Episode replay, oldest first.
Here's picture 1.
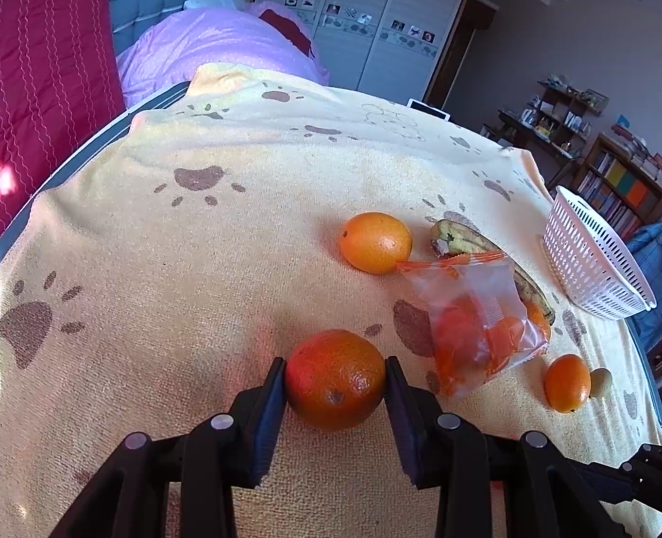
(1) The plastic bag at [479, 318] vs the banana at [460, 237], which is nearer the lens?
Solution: plastic bag
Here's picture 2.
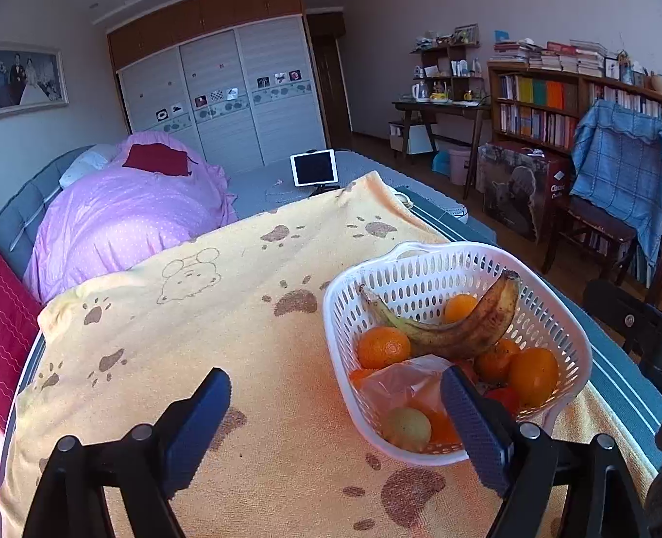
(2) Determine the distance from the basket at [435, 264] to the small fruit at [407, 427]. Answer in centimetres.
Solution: 14.7
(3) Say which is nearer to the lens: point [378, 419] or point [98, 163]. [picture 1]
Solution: point [378, 419]
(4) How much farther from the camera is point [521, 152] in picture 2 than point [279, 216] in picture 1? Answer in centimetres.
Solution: 123.5
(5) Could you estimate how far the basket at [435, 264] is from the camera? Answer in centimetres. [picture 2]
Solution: 24.6
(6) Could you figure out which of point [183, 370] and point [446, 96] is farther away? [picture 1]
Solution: point [446, 96]
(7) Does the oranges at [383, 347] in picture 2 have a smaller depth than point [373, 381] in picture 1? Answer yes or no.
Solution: No
